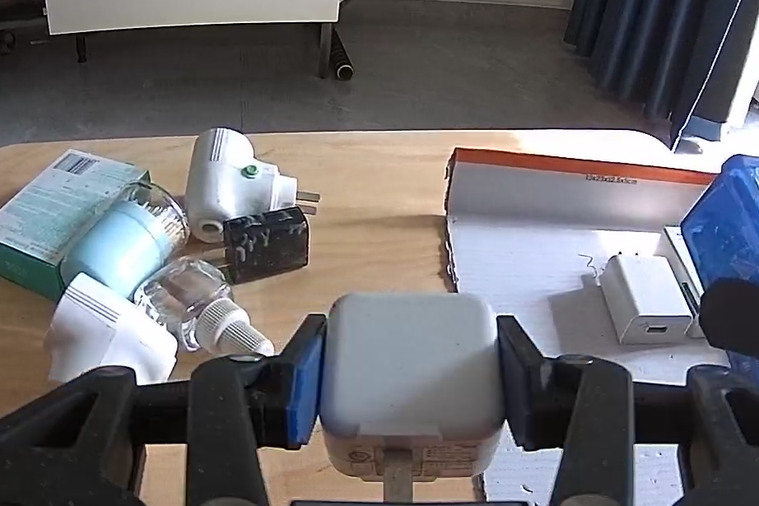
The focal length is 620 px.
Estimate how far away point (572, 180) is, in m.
0.387
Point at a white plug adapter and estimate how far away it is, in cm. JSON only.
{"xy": [412, 369], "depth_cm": 12.1}
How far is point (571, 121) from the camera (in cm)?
132.4
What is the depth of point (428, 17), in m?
1.654
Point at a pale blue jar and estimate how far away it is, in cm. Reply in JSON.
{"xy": [128, 242], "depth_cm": 28.4}
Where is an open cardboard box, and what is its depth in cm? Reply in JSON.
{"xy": [498, 262], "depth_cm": 36.2}
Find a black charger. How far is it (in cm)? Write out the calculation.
Location: (267, 246)
Opposite edges: (225, 254), (308, 235)
Size in pixels = sqrt((308 - 225)^2 + (254 - 235)^2) = 85 px
Actual size: about 4.6 cm
Distance from the camera = focal length * actual size / size in pixels = 620 * 4.6 / 85 = 33.6 cm
